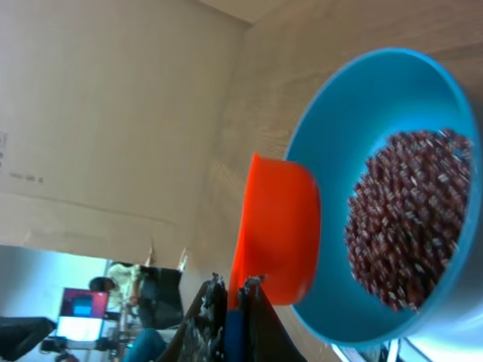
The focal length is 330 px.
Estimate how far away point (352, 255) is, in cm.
24.9
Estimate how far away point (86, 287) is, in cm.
313.6
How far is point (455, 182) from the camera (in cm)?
18.7
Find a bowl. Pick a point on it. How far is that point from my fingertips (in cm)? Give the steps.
Where the fingertips would meet: pixel (241, 299), depth ≈ 9.5 cm
Bowl: pixel (392, 94), depth ≈ 21.5 cm
Ahead = object depth - fingertip depth = 21.5 - 9.5 = 12.0 cm
Right of the fingertips ≈ 10.0 cm
Down from the fingertips ≈ -9.1 cm
Total distance = √(ahead² + right² + down²) = √(12.0² + 10.0² + (-9.1)²) = 18.1 cm
